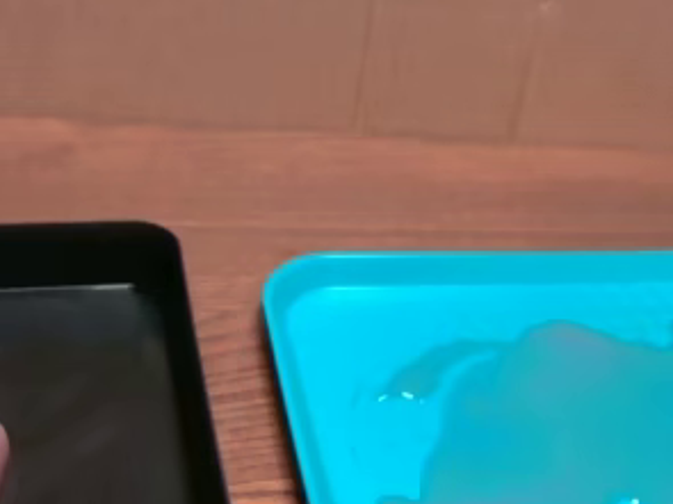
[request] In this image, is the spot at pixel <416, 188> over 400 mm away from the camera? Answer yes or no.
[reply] yes
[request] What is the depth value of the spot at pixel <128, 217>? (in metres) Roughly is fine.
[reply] 0.48 m
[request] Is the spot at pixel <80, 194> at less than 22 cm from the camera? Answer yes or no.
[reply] no
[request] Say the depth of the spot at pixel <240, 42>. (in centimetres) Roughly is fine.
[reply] 59 cm
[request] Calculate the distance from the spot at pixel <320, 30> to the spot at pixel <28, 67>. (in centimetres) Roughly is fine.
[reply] 23 cm
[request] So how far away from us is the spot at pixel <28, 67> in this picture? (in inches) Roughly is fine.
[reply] 23 in
